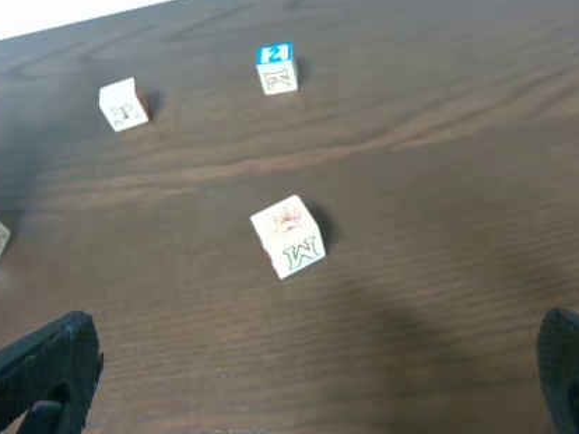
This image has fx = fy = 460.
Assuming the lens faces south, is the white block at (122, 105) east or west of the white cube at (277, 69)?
east
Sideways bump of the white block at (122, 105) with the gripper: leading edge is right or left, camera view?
left
